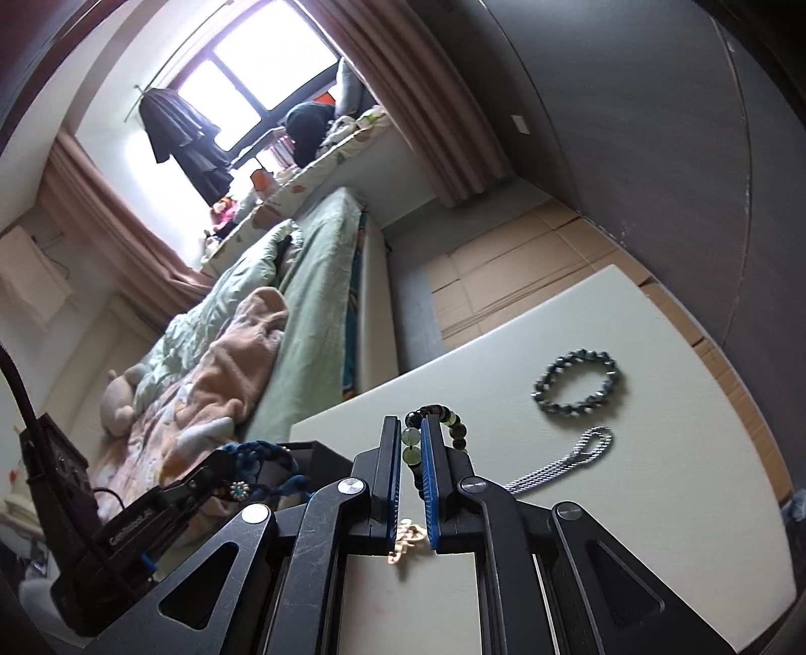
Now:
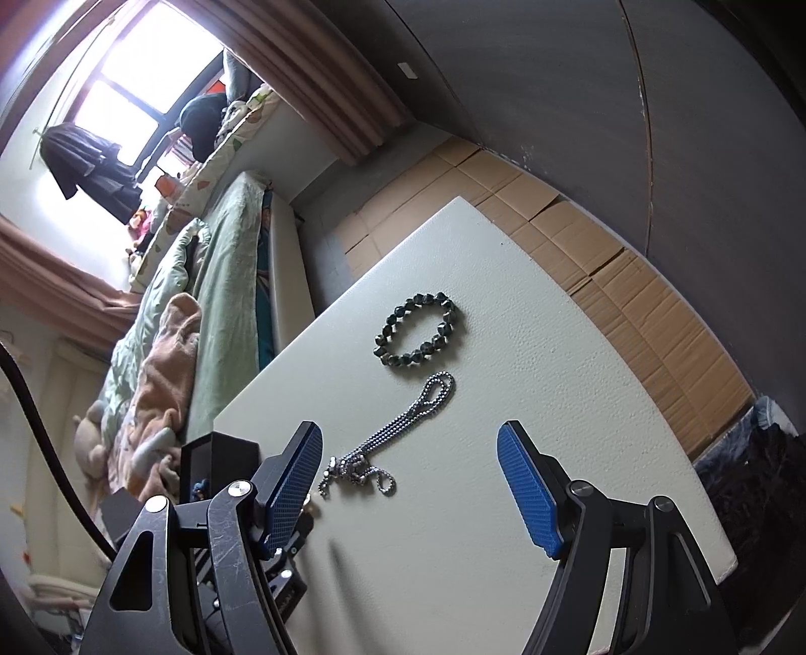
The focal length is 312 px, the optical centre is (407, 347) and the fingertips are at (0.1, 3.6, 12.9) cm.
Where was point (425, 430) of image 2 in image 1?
[581, 479]
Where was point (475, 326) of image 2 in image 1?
[634, 388]
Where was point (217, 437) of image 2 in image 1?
[319, 447]
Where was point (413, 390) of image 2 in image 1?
[569, 439]
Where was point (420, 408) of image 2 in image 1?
[578, 457]
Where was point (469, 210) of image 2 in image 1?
[625, 281]
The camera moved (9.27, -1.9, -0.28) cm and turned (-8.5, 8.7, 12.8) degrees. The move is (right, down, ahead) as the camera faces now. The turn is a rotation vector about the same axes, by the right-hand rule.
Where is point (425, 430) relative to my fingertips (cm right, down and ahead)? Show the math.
Match in image 1: (581, 479)
Lens distortion: too large to triangulate
Depth ≈ 20.7 cm
Right of the camera ≈ 1.2 cm
Down from the camera ≈ 5.7 cm
From the fingertips = (right, down, depth) - fingertips = (1.2, 5.7, 20.7) - (0.1, 3.6, 12.9) = (1.1, 2.1, 7.8) cm
If I closed now, would that point be between the fingertips? no
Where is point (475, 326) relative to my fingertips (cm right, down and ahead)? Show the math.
Match in image 1: (634, 388)
Lens distortion: too large to triangulate
Depth ≈ 21.4 cm
Right of the camera = (x - centre x) * depth / focal length = (475 - 407) * 21.4 / 312 = 4.7 cm
Down from the camera = (y - centre y) * depth / focal length = (326 - 347) * 21.4 / 312 = -1.4 cm
From the fingertips = (right, down, depth) - fingertips = (4.7, -1.4, 21.4) - (0.1, 3.6, 12.9) = (4.6, -5.0, 8.5) cm
If I closed now, would that point be between the fingertips? no
